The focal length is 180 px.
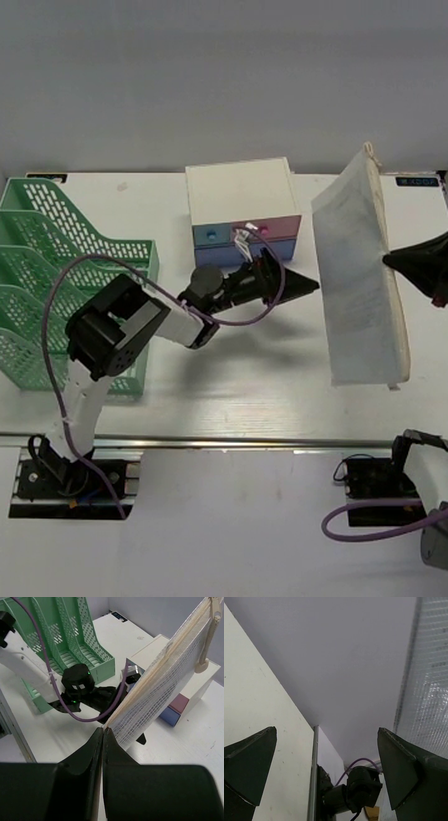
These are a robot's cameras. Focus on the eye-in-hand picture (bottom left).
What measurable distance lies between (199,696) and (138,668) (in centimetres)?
27.4

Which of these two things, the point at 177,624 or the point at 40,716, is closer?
the point at 40,716

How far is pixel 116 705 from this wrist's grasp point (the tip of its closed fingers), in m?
0.257

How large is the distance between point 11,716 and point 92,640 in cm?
43.1

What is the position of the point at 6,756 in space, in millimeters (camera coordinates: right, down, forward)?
(-331, 150, 567)

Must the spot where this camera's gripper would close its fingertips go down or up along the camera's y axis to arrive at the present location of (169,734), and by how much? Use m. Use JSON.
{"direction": "down", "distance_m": 0.063}

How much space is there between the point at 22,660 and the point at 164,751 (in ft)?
1.507

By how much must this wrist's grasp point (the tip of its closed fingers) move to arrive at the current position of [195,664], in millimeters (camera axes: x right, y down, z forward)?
(85, -61, 23)

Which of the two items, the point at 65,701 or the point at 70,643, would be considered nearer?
the point at 65,701

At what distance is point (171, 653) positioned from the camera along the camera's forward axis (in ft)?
0.446

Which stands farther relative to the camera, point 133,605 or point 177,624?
point 133,605

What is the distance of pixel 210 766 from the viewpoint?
0.535 metres

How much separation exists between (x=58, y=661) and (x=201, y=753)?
0.628 m

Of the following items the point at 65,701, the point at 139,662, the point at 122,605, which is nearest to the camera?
the point at 65,701

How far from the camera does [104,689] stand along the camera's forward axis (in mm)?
469

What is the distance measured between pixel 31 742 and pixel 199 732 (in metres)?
0.554

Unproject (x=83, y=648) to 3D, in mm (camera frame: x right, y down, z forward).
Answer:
(-132, -281, 846)

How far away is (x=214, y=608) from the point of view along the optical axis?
142 mm

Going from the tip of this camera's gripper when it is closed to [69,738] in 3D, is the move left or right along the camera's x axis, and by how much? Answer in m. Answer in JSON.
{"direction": "left", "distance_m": 0.133}

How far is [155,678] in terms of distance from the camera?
13.7 cm

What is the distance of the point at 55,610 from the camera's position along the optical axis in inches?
26.92

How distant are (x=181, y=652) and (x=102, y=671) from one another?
1.863 feet

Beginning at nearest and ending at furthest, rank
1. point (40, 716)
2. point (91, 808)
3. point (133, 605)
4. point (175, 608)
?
point (91, 808), point (40, 716), point (175, 608), point (133, 605)

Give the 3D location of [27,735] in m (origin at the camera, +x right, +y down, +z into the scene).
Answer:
(-0.284, 0.087, 0.611)

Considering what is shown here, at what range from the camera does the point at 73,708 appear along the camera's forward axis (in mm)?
497

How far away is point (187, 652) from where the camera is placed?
0.470 feet

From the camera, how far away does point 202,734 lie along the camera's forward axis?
595mm
